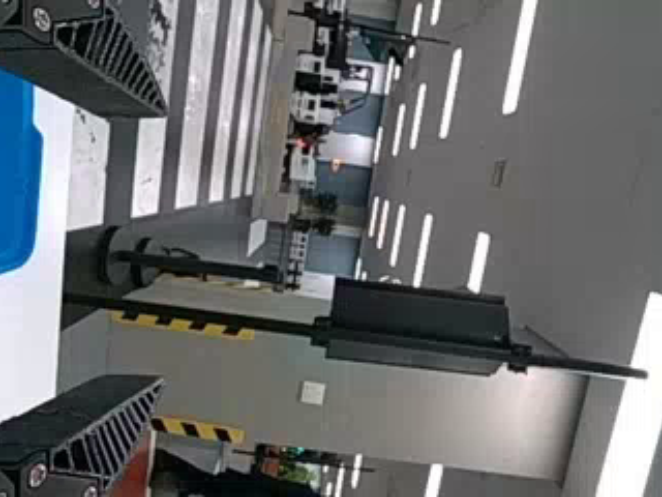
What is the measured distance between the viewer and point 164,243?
10.406ft

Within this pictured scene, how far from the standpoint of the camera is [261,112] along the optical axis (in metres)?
6.356

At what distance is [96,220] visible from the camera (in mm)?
2156

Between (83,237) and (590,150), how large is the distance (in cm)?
297.3

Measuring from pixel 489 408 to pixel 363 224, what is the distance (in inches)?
379.66

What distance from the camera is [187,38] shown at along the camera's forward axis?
296.9cm

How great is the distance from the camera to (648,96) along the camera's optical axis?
2.377 m

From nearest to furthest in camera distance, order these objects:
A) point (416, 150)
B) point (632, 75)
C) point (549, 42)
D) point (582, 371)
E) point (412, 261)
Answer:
point (582, 371)
point (632, 75)
point (549, 42)
point (412, 261)
point (416, 150)

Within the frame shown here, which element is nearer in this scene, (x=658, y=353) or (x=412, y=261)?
(x=658, y=353)

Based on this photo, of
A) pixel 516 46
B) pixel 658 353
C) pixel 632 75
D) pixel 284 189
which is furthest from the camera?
pixel 284 189

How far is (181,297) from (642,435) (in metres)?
2.519

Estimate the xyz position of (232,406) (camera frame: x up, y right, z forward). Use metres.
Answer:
(-0.895, -0.556, 2.523)

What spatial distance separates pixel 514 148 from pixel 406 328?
9.676 ft

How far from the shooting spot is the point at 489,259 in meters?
4.204

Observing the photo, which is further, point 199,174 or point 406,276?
point 406,276

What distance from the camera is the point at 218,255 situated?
16.156 feet

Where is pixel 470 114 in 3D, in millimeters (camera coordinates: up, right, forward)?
(1644, 1713, 5492)

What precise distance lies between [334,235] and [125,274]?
9760 mm

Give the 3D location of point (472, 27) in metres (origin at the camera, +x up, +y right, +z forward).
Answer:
(2.956, 1.894, 5.956)

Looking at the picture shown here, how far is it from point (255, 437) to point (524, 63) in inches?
153.42

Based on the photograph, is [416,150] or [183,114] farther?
[416,150]

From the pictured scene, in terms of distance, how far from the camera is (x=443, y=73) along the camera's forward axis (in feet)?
23.290

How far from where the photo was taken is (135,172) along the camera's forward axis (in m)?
2.506
